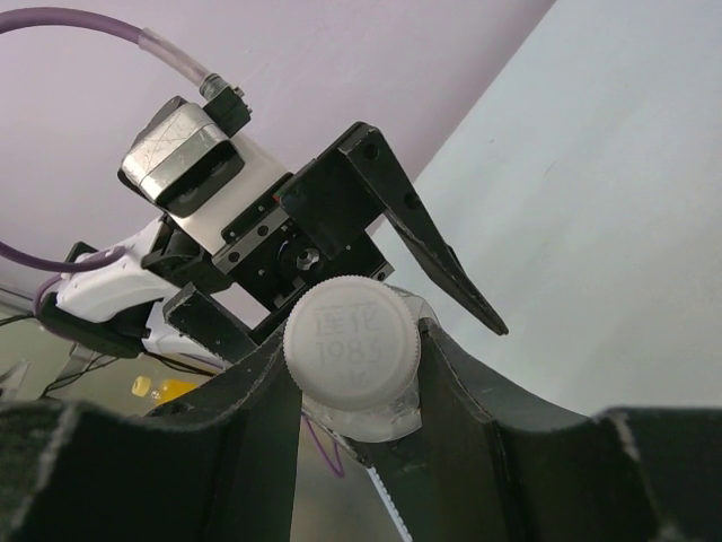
Sliding the bottle near (169, 388) toward the white cap near (352, 341)? Push it right or left, as the camera sees it? Answer in JSON.
=> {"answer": "right"}
If a line-scan sensor read this frame column by column starting from the left edge, which would it capture first, the bottle near (169, 388) or the white cap near (352, 341)? Answer in JSON.
=> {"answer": "the bottle"}
